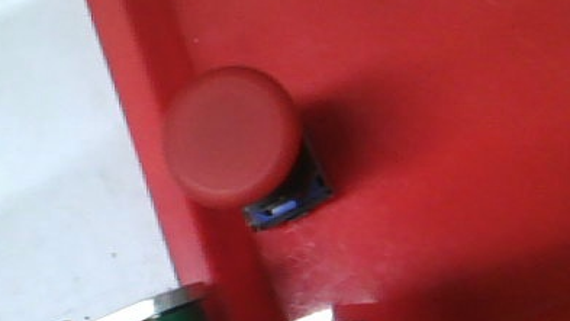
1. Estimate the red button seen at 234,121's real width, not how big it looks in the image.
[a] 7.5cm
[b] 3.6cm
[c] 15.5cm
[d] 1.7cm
[b]
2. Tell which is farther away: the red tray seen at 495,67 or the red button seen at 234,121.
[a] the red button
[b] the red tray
[b]
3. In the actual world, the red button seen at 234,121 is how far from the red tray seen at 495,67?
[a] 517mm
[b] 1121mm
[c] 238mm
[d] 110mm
[d]
